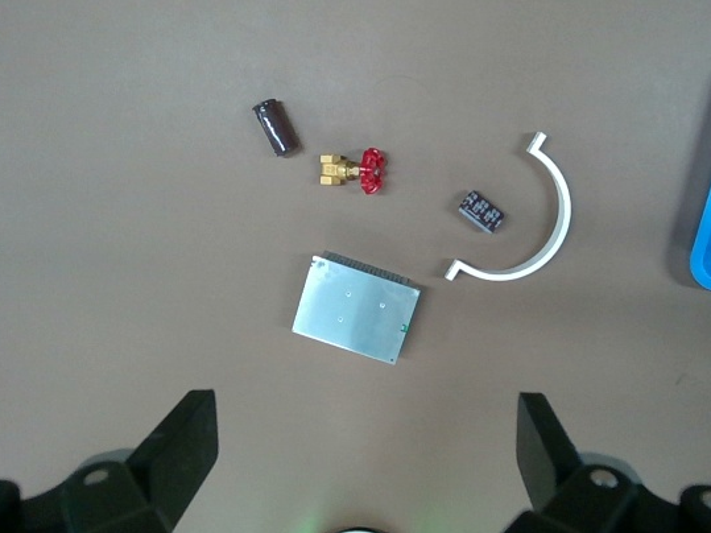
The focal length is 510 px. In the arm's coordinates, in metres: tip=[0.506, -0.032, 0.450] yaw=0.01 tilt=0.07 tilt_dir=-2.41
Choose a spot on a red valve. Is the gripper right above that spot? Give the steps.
Red valve: pixel (372, 169)
Where the gripper would land: (410, 227)
Error right in the image ~ -0.039 m
Error up in the image ~ 0.071 m
Image right, in the arm's axes = (cos(yaw), sin(yaw)) = (cos(0.01), sin(0.01)) = (1.000, 0.010)
Image up, in the arm's axes = (-sin(yaw), cos(yaw)) = (-0.010, 1.000)
Move = error right * image right + error up * image up = -0.039 * (1.000, 0.010) + 0.071 * (-0.010, 1.000) = (-0.040, 0.071) m
Target = tip + move = (0.506, -0.032) + (-0.040, 0.071) = (0.466, 0.039) m
Distance to move = sqrt((-0.040)**2 + 0.071**2) = 0.081 m
Lined up (within 0.02 m)? 0.081 >= 0.02, so no
